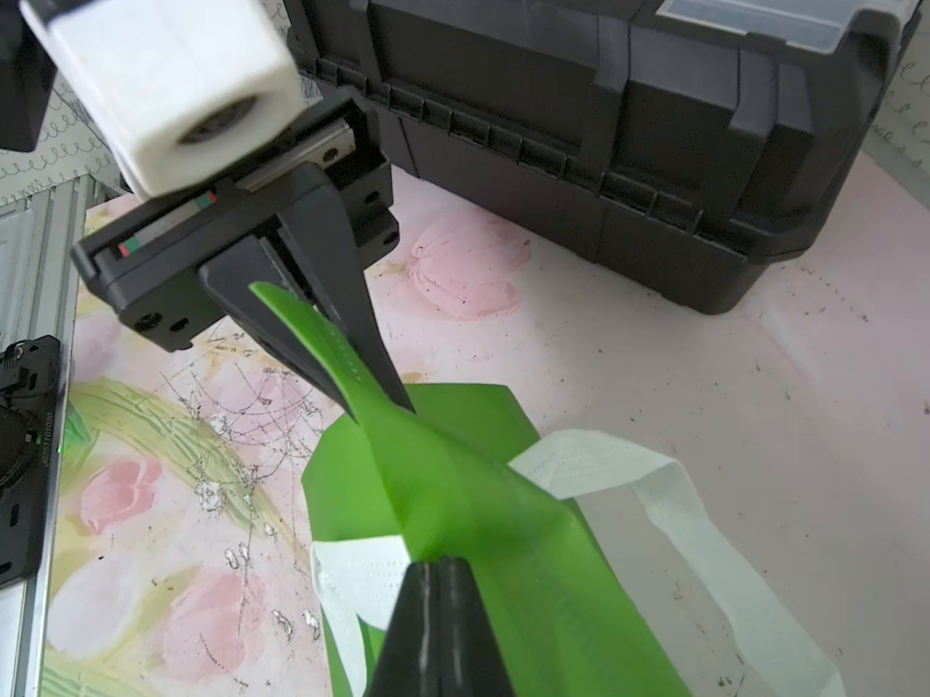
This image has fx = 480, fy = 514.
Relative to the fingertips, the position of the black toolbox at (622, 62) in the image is higher.
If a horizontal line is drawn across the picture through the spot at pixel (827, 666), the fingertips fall above it.
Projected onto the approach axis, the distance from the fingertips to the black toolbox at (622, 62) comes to 21.3 cm.
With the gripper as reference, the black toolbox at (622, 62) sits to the right.
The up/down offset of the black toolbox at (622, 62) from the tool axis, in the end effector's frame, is 8.4 cm up.
